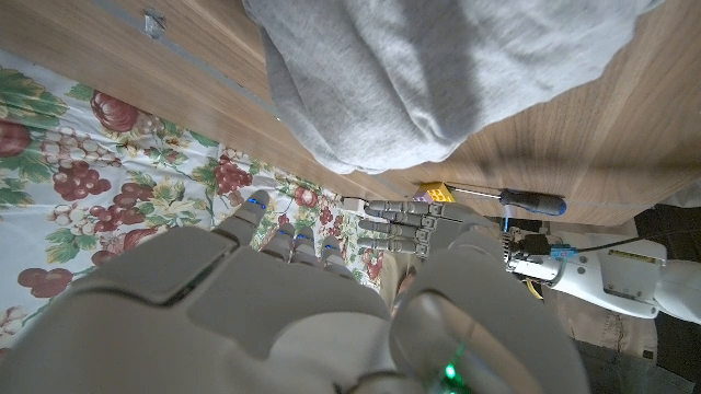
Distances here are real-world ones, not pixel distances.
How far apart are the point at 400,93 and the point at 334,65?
0.041m

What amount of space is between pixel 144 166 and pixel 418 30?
1.763ft

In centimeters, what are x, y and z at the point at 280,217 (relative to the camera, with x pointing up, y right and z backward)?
(-3.7, -18.2, -68.0)

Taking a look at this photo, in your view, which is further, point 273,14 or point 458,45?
point 273,14

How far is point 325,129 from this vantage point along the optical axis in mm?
170

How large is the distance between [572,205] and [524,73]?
560 mm

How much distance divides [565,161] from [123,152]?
0.697 metres

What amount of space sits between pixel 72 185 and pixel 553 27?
579 millimetres

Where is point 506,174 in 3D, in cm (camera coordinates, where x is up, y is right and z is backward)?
(4.4, 27.0, -40.7)

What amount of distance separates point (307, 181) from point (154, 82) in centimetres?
45.7

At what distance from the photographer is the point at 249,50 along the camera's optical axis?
0.233m

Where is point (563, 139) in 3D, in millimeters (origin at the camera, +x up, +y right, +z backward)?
(67, 249, -278)

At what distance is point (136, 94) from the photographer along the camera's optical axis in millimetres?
377

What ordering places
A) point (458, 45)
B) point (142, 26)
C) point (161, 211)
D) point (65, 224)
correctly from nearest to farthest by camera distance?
point (458, 45)
point (142, 26)
point (65, 224)
point (161, 211)

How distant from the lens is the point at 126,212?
1.431 feet

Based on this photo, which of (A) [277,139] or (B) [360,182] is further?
(B) [360,182]

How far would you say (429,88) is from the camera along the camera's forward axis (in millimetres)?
122

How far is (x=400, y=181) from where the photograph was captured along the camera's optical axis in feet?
1.851

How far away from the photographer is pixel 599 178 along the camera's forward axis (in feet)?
1.173

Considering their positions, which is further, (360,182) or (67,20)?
(360,182)

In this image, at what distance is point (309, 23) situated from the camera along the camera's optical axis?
0.130 metres

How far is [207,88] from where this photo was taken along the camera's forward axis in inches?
12.46

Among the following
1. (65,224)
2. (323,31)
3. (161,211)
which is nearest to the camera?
(323,31)
